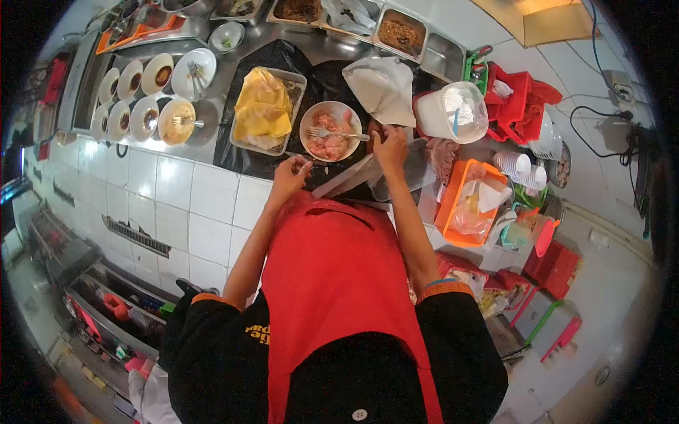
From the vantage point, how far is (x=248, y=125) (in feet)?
1.77

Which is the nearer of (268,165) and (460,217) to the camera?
(268,165)

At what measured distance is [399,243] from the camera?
0.49 meters

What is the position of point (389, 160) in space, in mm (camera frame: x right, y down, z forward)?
(134, -131, 520)

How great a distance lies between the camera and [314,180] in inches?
26.63

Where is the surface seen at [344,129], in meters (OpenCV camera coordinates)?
(0.028, -0.234, 0.580)

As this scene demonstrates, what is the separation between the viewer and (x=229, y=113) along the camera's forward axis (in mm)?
561

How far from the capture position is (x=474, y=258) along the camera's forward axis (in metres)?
2.00

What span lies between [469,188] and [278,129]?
0.61 m

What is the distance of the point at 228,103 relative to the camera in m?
0.55

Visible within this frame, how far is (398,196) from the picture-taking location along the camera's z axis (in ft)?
1.63

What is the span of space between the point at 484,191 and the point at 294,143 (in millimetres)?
606

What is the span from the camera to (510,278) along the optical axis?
2017 mm

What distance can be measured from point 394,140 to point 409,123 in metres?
0.09

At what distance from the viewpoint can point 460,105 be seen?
0.53m

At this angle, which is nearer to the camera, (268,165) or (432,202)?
(268,165)

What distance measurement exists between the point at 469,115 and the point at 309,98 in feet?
1.58

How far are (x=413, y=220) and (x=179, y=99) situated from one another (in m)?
0.81

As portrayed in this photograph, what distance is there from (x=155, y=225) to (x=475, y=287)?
296.0 cm

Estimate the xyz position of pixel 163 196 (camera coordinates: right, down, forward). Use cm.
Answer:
(-142.0, -13.6, 138.7)
